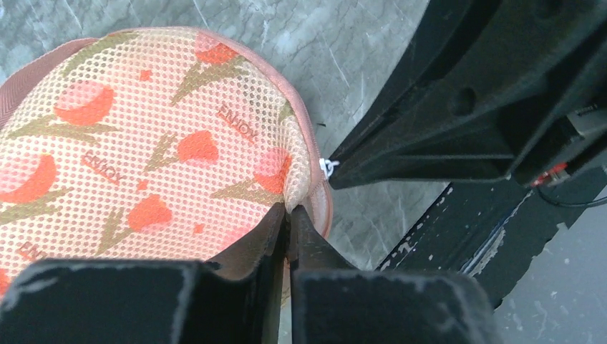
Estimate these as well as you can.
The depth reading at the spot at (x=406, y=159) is 14 cm.
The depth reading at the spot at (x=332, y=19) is 23 cm.
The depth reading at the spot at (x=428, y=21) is 11 cm.
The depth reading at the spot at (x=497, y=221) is 27 cm.
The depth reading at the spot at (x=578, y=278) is 29 cm.
